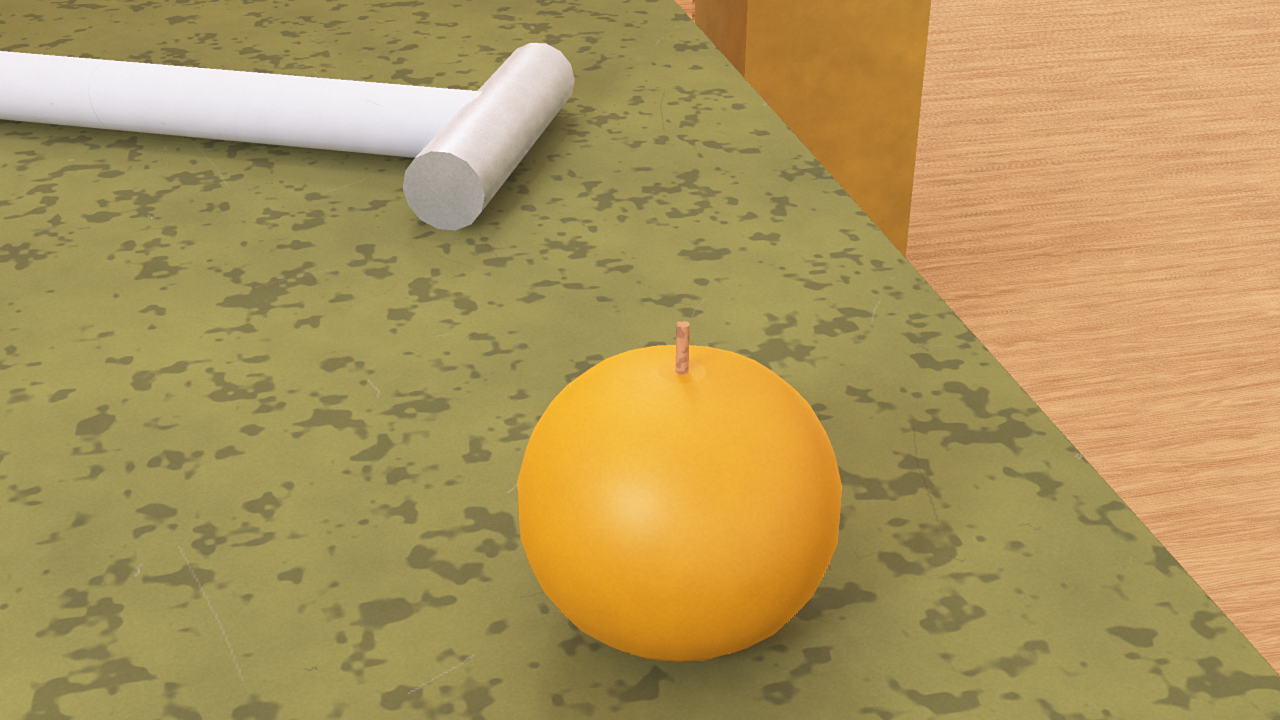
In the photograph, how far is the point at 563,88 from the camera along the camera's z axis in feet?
1.850

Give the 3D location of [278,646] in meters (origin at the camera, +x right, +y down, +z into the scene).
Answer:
(-0.074, 0.058, 0.316)

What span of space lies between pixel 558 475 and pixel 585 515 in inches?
0.40

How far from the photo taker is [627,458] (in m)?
0.282

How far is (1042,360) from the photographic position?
190.6 centimetres

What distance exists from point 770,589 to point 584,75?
1.223ft

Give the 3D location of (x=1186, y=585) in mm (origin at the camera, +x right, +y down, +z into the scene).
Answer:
(118, 49, 336)

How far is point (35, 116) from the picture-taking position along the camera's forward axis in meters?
0.559

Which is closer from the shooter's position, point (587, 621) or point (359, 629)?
point (587, 621)

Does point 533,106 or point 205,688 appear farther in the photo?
point 533,106

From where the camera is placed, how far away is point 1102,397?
6.001ft

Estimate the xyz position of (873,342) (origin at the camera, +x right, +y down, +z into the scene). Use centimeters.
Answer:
(6.5, -0.5, 43.0)

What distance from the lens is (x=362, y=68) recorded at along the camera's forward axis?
0.628 metres

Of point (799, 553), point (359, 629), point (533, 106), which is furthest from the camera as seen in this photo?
point (533, 106)

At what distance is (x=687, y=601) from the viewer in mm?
282

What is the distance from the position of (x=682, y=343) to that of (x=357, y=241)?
0.219m

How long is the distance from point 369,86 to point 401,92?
0.041ft

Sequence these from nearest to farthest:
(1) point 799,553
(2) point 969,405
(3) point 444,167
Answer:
(1) point 799,553
(2) point 969,405
(3) point 444,167

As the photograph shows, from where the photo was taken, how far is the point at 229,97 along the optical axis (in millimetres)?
539

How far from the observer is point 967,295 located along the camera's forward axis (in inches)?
81.01

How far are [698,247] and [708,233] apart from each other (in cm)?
1.1

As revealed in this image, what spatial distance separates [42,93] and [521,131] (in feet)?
0.581

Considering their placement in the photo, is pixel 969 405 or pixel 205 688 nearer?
pixel 205 688
